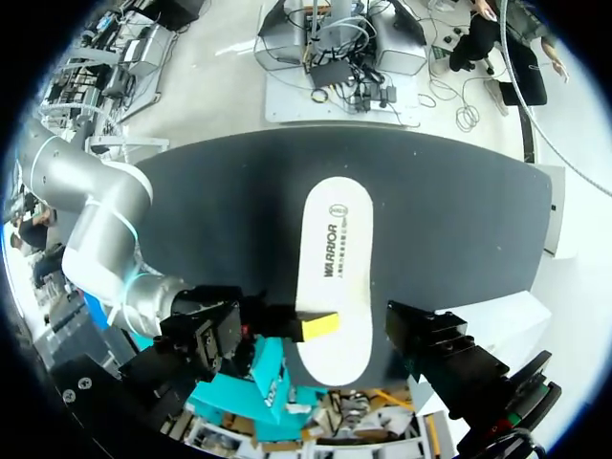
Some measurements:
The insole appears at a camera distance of 189 mm.
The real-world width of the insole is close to 70 mm.
